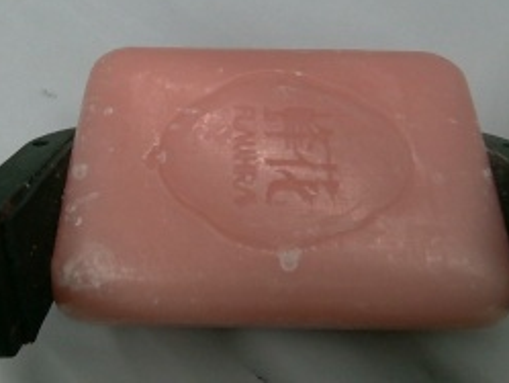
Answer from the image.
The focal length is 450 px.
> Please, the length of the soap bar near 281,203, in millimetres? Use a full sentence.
The real-world length of the soap bar near 281,203 comes to approximately 71 mm.
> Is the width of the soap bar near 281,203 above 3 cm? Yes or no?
yes
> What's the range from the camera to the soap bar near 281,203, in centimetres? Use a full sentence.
From where the picture was taken, the soap bar near 281,203 is about 7.0 cm away.
